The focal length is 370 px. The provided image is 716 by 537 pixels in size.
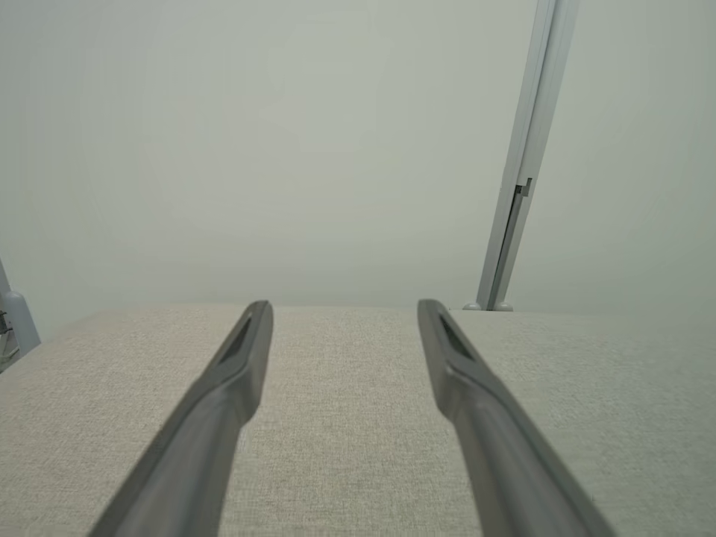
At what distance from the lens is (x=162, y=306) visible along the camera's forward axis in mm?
454

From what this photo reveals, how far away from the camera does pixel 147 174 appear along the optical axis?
642mm

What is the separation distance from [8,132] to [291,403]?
716 mm

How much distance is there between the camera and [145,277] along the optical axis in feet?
2.333

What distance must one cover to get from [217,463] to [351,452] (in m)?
0.202

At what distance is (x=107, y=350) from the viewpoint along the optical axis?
352 mm

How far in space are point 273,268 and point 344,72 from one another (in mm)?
371

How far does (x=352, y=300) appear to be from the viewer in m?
0.754

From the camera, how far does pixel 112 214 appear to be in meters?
0.663

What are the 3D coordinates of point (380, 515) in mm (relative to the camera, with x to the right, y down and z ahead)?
(13, 144, 204)

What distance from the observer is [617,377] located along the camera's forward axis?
33.6cm

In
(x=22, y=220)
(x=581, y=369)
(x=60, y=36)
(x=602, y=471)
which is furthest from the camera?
(x=22, y=220)

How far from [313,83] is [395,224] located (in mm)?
282

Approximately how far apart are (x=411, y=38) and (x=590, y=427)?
0.600m

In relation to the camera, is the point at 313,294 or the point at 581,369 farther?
the point at 313,294

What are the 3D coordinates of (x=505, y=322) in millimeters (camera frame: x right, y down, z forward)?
(181, 67, 447)

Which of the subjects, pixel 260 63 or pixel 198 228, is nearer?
pixel 260 63

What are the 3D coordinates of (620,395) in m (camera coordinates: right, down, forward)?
(0.232, 0.112, 0.313)

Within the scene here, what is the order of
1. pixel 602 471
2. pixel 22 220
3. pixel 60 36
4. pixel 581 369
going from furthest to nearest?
pixel 22 220 → pixel 60 36 → pixel 581 369 → pixel 602 471

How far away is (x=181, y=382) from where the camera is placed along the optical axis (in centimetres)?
30.5

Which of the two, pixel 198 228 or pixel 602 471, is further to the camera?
pixel 198 228

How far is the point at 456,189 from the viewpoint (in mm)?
691

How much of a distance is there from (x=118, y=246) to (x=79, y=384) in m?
0.461
